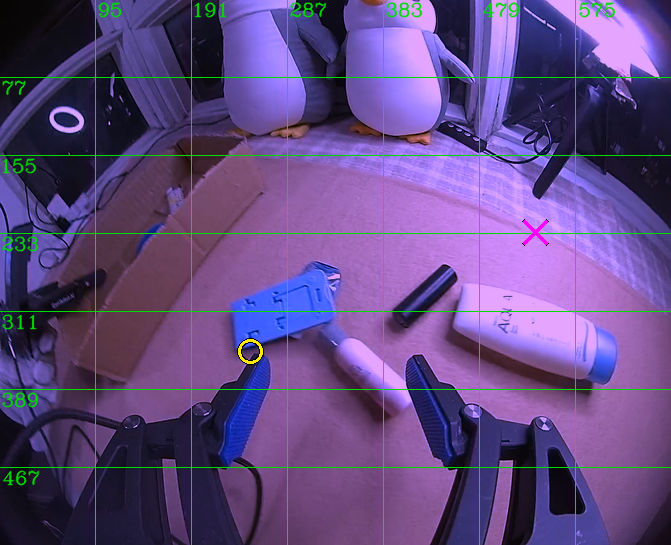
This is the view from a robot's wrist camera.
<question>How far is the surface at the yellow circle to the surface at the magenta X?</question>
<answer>10.7 inches</answer>
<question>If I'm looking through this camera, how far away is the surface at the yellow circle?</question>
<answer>7.0 inches</answer>
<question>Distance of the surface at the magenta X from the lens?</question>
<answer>7.4 inches</answer>
